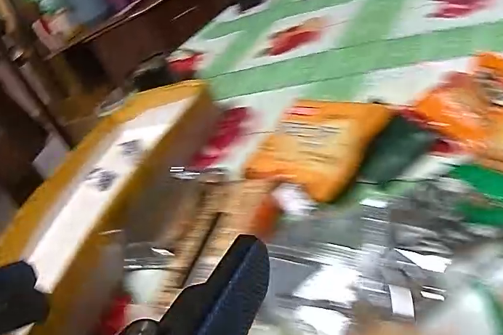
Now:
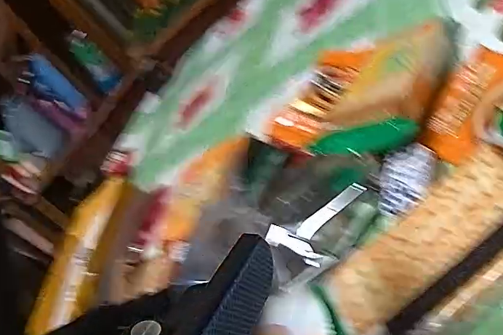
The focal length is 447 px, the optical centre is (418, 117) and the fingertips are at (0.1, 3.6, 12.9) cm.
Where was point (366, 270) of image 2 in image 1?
out of view
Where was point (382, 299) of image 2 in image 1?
out of view
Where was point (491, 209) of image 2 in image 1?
out of view
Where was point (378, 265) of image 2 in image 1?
out of view
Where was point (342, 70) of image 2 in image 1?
out of view
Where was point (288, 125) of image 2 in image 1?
[442, 110]
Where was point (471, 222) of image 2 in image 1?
out of view
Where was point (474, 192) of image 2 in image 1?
out of view
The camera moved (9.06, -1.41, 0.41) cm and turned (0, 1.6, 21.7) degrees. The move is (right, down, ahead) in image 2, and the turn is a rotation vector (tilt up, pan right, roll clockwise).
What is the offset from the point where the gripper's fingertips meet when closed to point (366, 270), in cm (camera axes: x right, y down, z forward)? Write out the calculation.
Match in image 1: out of view, so can't triangulate
Estimated depth ~ 16.1 cm
Right of the camera ~ -2.0 cm
Down from the camera ~ 5.8 cm
From the fingertips = (right, down, depth) - fingertips = (-2.0, 5.8, 16.1) - (0.1, 3.6, 12.9) = (-2.1, 2.2, 3.2) cm
If I closed now, would that point be between the fingertips? no
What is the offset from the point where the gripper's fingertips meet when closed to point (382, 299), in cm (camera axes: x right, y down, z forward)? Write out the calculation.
Match in image 1: out of view, so can't triangulate
Estimated depth ~ 15.0 cm
Right of the camera ~ -1.3 cm
Down from the camera ~ 6.5 cm
From the fingertips = (right, down, depth) - fingertips = (-1.3, 6.5, 15.0) - (0.1, 3.6, 12.9) = (-1.4, 2.9, 2.1) cm
If I closed now, would that point be between the fingertips? no
